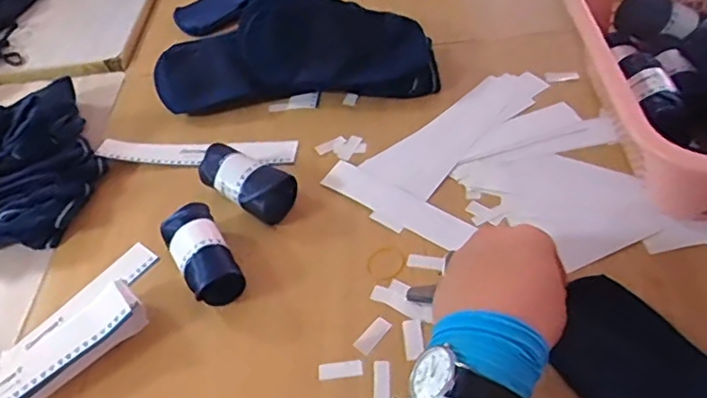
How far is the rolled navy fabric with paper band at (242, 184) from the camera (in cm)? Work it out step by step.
Endpoints: (201, 161), (293, 206)
Actual size ≈ 10.1 cm
Size in pixels = √((293 - 201)² + (206 - 161)²) = 102 px
Focal length ≈ 610 px
Distance = focal length × actual size / size in pixels = 610 × 10.1 / 102 = 60.4 cm
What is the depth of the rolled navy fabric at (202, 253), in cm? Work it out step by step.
Endpoints: (178, 208), (227, 304)
Actual size ≈ 9.7 cm
Size in pixels = √((227 - 178)² + (304 - 208)²) = 108 px
Distance = focal length × actual size / size in pixels = 610 × 9.7 / 108 = 54.8 cm
